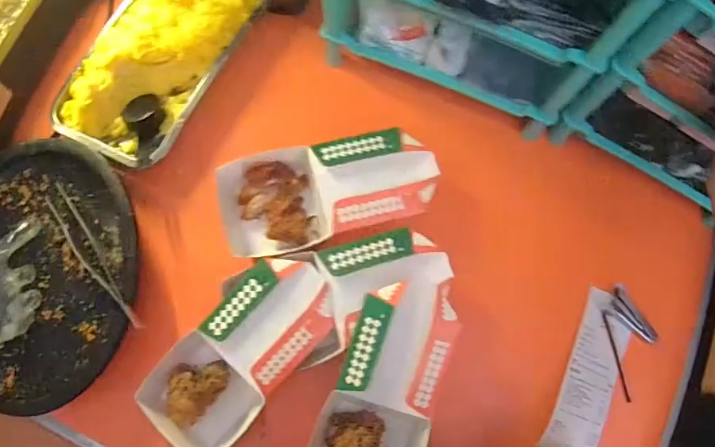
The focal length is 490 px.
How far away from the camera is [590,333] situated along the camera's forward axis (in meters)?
0.55

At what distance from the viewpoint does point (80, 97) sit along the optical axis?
22.19 inches

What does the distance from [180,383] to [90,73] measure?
427mm

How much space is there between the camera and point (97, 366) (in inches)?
19.18

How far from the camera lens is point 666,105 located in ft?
1.48

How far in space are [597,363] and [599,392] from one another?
0.122 ft

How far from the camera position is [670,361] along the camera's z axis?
1.776 feet

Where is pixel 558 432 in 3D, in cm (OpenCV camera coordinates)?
(24.7, 24.5, 51.8)

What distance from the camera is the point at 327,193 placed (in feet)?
1.79

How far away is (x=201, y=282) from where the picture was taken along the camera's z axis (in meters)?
0.58

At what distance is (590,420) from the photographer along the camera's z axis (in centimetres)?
52.2

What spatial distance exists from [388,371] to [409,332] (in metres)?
0.05

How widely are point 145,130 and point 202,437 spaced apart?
396mm

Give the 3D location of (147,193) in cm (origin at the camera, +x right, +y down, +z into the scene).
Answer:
(-26.5, -4.6, 58.1)

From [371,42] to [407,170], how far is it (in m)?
0.18

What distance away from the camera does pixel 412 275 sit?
1.692ft

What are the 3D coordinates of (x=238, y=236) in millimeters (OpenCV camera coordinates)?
(-138, 13, 561)
